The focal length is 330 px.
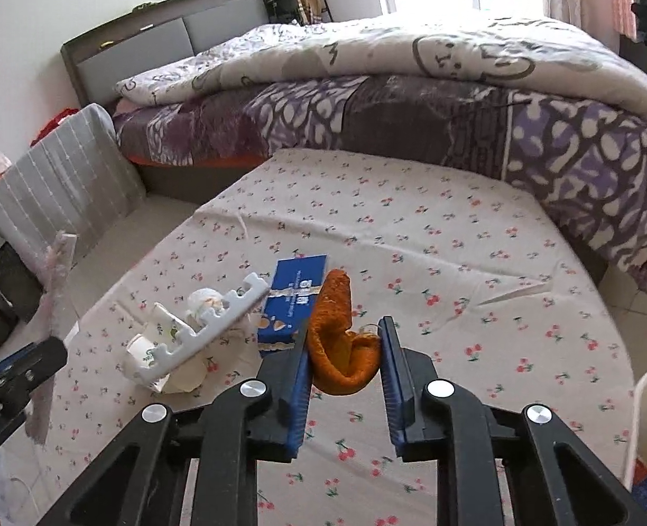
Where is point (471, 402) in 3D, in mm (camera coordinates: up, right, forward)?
(-35, 35, 68)

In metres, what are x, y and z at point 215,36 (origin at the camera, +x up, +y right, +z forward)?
(1.395, -0.709, 1.604)

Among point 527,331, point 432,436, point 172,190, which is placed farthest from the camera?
point 172,190

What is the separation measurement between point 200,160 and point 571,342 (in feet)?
2.861

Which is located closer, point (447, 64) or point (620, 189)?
point (620, 189)

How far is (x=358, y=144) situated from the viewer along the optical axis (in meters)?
0.497

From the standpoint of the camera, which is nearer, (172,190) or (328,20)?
(172,190)

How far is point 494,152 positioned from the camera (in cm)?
38.0

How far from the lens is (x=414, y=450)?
65mm

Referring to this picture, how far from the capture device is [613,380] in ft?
0.548

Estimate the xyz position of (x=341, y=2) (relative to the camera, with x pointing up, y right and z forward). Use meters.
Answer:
(2.093, 0.097, 2.020)

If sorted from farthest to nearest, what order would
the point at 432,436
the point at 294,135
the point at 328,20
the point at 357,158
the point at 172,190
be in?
the point at 328,20
the point at 172,190
the point at 294,135
the point at 357,158
the point at 432,436

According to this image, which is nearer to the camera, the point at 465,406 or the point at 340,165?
the point at 465,406

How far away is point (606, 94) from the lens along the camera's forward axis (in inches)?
11.07

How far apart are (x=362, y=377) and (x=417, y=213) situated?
0.963 ft

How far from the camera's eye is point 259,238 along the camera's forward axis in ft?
1.305

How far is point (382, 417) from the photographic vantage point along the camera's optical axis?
0.220 meters

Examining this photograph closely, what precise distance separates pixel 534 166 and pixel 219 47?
5.518 ft

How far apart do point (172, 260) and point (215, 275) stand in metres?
0.100

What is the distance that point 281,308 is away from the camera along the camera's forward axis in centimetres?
29.4

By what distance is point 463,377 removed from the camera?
222 mm

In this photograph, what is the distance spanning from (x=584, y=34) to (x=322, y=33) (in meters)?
1.220

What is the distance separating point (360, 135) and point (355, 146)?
20 millimetres
